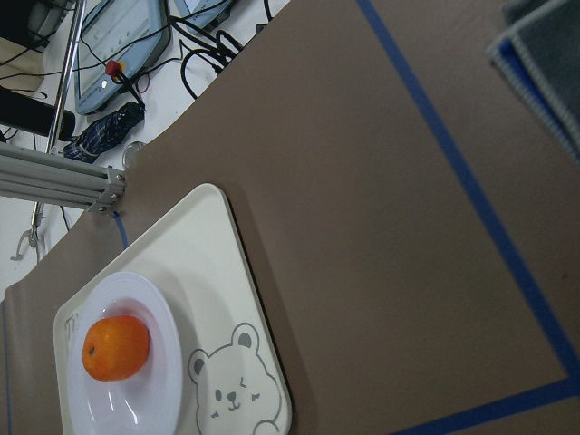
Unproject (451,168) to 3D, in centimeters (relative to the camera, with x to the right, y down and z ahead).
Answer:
(11.5, -3.4, 30.0)

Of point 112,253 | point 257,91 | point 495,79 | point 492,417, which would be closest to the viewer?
point 492,417

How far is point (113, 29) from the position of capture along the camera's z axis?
835 mm

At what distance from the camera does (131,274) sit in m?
0.480

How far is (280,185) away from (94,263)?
0.340m

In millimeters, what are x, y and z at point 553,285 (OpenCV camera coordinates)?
(159, 42, 253)

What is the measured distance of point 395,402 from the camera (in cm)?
30.2

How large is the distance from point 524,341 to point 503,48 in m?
0.191

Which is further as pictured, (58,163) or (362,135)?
(58,163)

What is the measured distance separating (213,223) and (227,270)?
56mm

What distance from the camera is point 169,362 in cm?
44.9

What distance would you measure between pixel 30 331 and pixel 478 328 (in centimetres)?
69.4

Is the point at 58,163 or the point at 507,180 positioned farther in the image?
the point at 58,163

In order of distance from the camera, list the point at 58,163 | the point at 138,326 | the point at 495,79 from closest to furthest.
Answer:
the point at 495,79, the point at 138,326, the point at 58,163

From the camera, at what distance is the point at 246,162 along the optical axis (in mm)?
430

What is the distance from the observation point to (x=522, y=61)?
0.890 feet

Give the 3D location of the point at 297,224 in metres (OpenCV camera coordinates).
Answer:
(0.006, 0.007, 0.379)

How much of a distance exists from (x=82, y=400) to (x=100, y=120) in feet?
1.607

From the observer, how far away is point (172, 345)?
0.439 metres

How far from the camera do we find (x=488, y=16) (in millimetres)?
299

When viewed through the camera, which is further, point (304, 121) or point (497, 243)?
point (304, 121)

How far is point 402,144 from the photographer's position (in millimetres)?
326

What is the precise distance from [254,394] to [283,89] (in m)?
0.290
